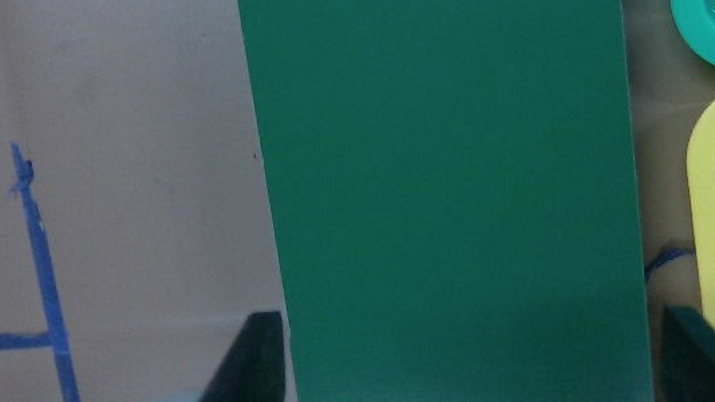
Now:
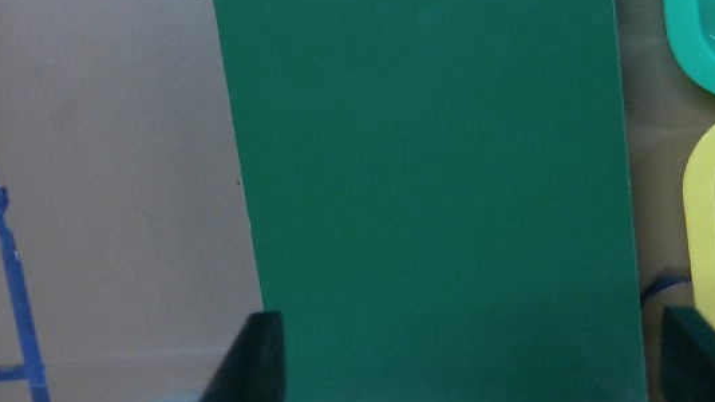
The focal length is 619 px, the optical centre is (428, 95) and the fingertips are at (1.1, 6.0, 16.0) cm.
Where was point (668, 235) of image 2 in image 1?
[673, 209]
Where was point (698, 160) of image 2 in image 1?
[701, 135]
